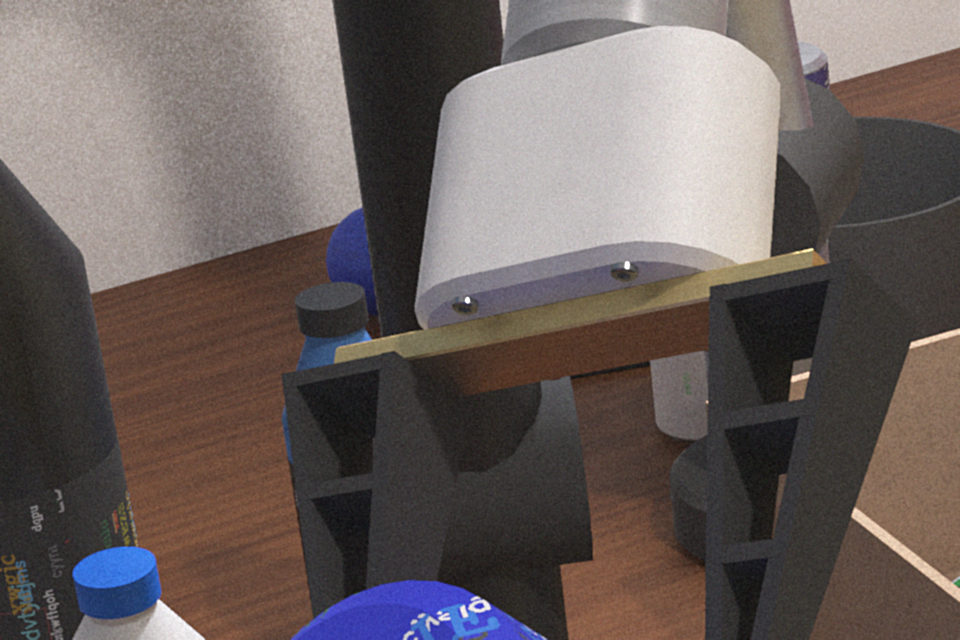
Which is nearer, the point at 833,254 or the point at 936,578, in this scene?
the point at 936,578

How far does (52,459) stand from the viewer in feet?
3.279

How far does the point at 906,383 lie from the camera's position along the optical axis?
1121 mm

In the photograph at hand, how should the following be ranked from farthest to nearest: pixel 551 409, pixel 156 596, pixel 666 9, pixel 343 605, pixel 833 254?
pixel 833 254
pixel 156 596
pixel 551 409
pixel 666 9
pixel 343 605

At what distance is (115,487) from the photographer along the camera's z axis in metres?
1.032

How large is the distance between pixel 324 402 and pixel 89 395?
1.746 feet

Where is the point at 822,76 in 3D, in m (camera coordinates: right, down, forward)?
(0.199, -0.142, 1.490)

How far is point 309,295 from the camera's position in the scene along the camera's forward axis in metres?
1.098

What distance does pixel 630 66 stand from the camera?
0.464 metres

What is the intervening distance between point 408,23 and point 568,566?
504mm

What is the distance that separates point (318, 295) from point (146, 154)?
530mm

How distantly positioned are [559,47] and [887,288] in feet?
2.884

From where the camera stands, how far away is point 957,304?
135.8 cm

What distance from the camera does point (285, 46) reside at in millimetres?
1620

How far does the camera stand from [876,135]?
146.7 centimetres

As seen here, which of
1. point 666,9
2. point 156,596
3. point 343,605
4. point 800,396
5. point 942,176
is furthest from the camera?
point 942,176

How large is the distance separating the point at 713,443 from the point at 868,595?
0.574 meters

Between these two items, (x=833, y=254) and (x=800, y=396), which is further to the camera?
(x=833, y=254)

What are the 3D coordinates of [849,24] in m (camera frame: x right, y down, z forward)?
(0.262, -0.209, 1.812)

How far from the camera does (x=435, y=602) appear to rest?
39.5 cm

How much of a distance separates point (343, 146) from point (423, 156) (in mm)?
878

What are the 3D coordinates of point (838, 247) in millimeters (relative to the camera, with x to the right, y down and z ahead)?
(185, -37, 1324)

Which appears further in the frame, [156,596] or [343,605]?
[156,596]
